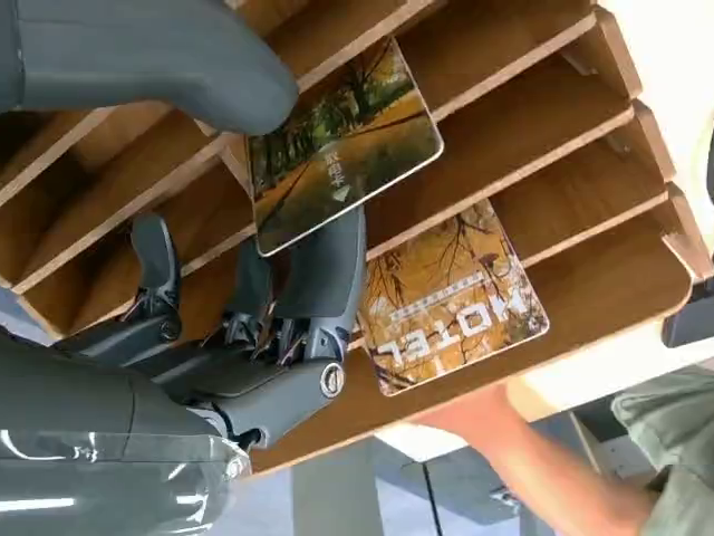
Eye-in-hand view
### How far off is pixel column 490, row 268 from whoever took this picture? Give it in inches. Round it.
~6 inches

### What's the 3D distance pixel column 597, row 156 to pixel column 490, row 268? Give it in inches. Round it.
~2 inches

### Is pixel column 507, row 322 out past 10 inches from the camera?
Nope

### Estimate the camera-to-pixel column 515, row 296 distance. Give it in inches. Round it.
~5 inches

